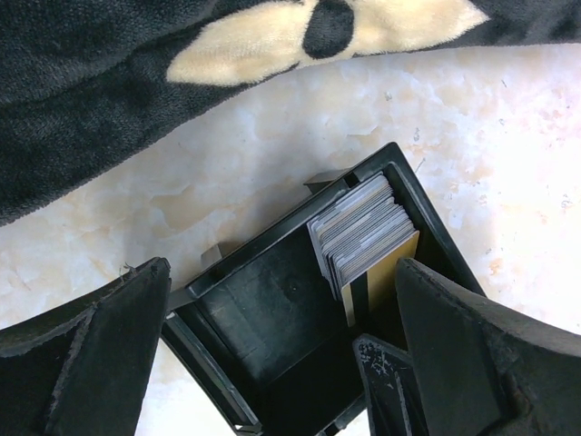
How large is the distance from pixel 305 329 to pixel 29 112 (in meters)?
0.223

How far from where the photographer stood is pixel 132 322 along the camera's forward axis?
4.42 inches

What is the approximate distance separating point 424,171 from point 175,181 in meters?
0.193

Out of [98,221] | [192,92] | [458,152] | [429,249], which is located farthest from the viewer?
[458,152]

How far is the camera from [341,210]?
0.751 ft

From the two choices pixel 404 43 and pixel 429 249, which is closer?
pixel 404 43

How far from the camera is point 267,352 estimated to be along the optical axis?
0.950 ft

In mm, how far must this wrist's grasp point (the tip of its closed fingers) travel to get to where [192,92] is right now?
88

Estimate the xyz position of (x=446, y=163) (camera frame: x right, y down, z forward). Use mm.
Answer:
(126, -44, 319)

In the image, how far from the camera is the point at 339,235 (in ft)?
0.755

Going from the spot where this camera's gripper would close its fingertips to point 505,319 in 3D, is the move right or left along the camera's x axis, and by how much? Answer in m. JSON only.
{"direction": "right", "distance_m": 0.055}

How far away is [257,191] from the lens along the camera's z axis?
28.7cm

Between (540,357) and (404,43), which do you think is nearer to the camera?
(540,357)

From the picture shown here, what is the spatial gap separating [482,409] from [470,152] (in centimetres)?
27.8

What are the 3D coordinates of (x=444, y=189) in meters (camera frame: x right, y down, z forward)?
(0.125, -0.023, 0.320)

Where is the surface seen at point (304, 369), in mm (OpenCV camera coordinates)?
(10, 109, 283)

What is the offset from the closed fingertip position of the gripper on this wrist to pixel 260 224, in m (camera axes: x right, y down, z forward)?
(-0.018, -0.014, 0.140)

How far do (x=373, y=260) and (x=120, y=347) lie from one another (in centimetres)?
16.0

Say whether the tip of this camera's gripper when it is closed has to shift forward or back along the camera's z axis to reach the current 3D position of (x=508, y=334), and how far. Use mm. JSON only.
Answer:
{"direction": "back", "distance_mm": 68}

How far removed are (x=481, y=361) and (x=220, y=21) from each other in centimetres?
15.3

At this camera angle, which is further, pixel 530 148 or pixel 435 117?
pixel 530 148

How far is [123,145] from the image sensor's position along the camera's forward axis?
0.524ft

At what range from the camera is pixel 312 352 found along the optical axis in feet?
0.964

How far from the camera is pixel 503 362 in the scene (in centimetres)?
7.8

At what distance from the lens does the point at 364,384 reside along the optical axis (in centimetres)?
22.2

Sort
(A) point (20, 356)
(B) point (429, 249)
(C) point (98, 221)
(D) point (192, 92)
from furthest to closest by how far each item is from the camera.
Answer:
1. (C) point (98, 221)
2. (B) point (429, 249)
3. (D) point (192, 92)
4. (A) point (20, 356)

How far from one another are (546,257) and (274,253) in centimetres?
24.5
